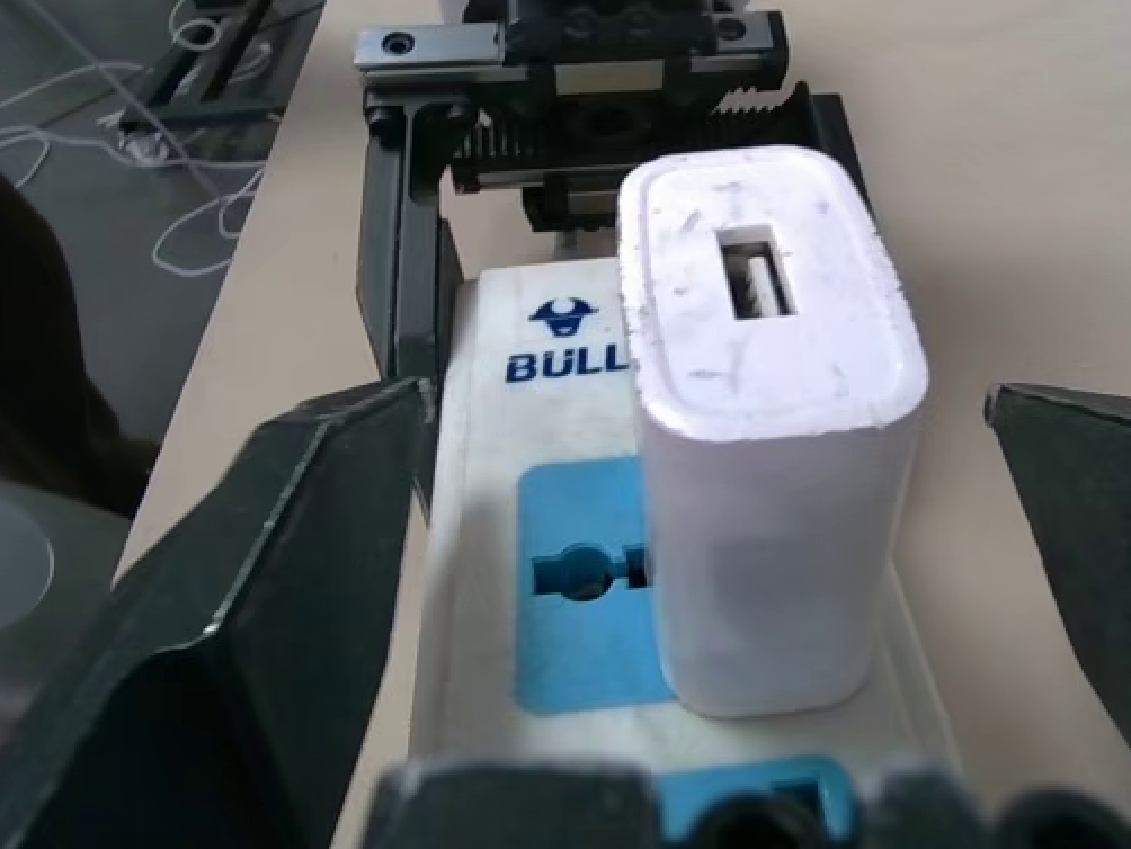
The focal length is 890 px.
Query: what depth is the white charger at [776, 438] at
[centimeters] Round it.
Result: That's 8 cm.
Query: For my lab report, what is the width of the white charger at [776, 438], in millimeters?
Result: Around 26 mm, I'd say.
